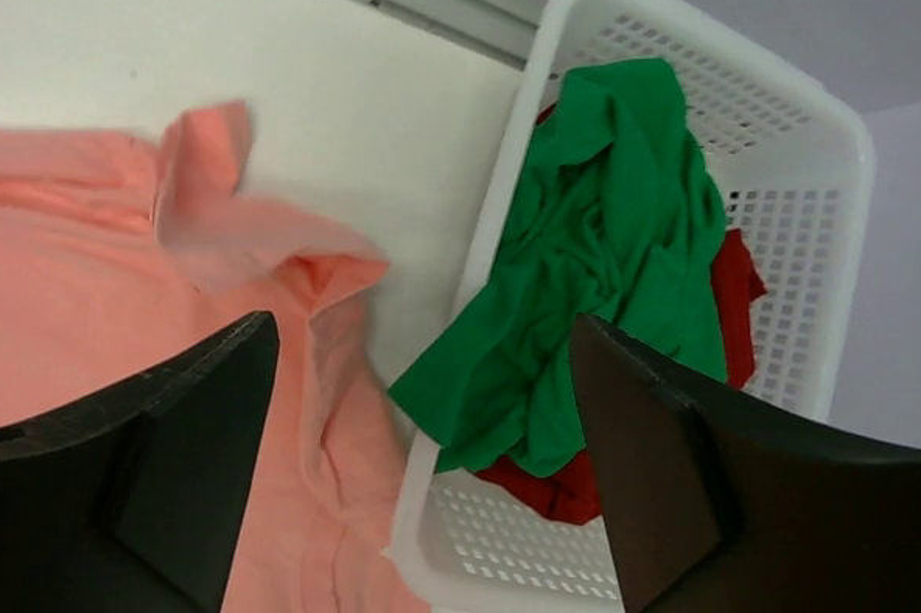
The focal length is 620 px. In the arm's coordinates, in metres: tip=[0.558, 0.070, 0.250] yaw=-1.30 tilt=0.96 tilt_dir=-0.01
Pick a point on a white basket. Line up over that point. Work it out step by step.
White basket: at (800, 115)
Spot straight below the gripper: (284, 290)
Offset right in the image ≈ 0.328 m
Offset up in the image ≈ 0.113 m
Image right, in the arm's axes = (cos(yaw), sin(yaw)) = (cos(-1.30), sin(-1.30)) = (0.267, -0.964)
Image up, in the arm's axes = (-sin(yaw), cos(yaw)) = (0.964, 0.267)
Move = offset right * image right + offset up * image up = 0.328 * (0.267, -0.964) + 0.113 * (0.964, 0.267) = (0.197, -0.286) m
Goal = tip + move = (0.558, 0.070) + (0.197, -0.286) = (0.755, -0.216) m
Distance to move = sqrt(0.197^2 + (-0.286)^2) = 0.347 m
Lined up before moving (within 0.02 m)? 0.347 >= 0.02, so no
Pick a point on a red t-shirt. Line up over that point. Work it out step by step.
Red t-shirt: at (730, 294)
Spot straight below the gripper: (284, 290)
Offset right in the image ≈ 0.279 m
Offset up in the image ≈ -0.006 m
Image right, in the arm's axes = (cos(yaw), sin(yaw)) = (cos(-1.30), sin(-1.30)) = (0.267, -0.964)
Image up, in the arm's axes = (-sin(yaw), cos(yaw)) = (0.964, 0.267)
Move = offset right * image right + offset up * image up = 0.279 * (0.267, -0.964) + (-0.006) * (0.964, 0.267) = (0.069, -0.271) m
Goal = tip + move = (0.558, 0.070) + (0.069, -0.271) = (0.627, -0.201) m
Distance to move = sqrt(0.069^2 + (-0.271)^2) = 0.280 m
Lined up before moving (within 0.02 m)? 0.280 >= 0.02, so no
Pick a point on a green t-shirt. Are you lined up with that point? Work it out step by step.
Green t-shirt: at (598, 271)
Spot straight below the gripper: (284, 290)
Offset right in the image ≈ 0.170 m
Offset up in the image ≈ 0.011 m
Image right, in the arm's axes = (cos(yaw), sin(yaw)) = (cos(-1.30), sin(-1.30)) = (0.267, -0.964)
Image up, in the arm's axes = (-sin(yaw), cos(yaw)) = (0.964, 0.267)
Move = offset right * image right + offset up * image up = 0.170 * (0.267, -0.964) + 0.011 * (0.964, 0.267) = (0.056, -0.161) m
Goal = tip + move = (0.558, 0.070) + (0.056, -0.161) = (0.614, -0.091) m
Distance to move = sqrt(0.056^2 + (-0.161)^2) = 0.170 m
Lined up (within 0.02 m)? 0.170 >= 0.02, so no
